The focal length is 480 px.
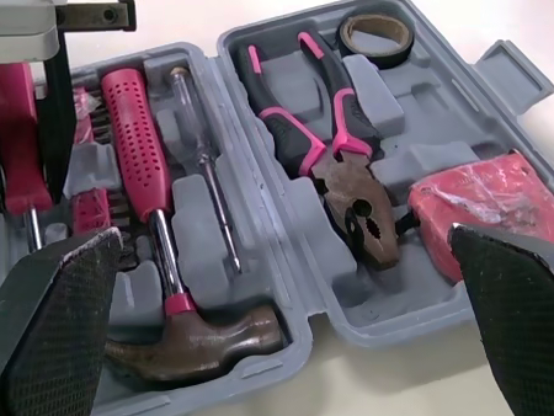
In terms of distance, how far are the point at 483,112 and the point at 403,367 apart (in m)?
0.133

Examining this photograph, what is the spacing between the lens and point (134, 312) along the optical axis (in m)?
0.189

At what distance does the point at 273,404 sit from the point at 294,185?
9.4cm

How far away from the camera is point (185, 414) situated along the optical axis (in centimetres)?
16.3

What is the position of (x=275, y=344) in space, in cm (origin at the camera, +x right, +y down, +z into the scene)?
(-0.1, 5.1, 18.1)

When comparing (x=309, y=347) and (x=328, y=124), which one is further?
(x=328, y=124)

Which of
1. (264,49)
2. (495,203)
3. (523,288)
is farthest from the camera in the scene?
(264,49)

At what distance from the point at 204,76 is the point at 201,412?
16.9 centimetres

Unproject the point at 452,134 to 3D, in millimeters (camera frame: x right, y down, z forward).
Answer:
(86, -36, 242)

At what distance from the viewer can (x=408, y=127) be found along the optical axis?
9.71 inches

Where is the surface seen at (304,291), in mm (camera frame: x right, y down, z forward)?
(10, 32, 190)

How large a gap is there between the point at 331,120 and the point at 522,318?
0.183 m

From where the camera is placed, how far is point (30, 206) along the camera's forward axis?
20.1 centimetres

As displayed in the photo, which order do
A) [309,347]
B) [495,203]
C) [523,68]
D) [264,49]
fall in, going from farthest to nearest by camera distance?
[264,49]
[523,68]
[495,203]
[309,347]

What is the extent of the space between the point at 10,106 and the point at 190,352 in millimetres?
123

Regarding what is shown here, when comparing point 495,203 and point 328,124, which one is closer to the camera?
point 495,203

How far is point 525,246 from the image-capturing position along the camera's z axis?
3.11 inches

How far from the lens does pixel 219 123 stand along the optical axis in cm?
23.9

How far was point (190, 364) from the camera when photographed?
0.576 ft

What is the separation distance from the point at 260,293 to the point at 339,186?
61mm

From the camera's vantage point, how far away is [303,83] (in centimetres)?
26.9

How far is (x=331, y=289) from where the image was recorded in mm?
192

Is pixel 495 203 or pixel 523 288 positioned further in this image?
pixel 495 203
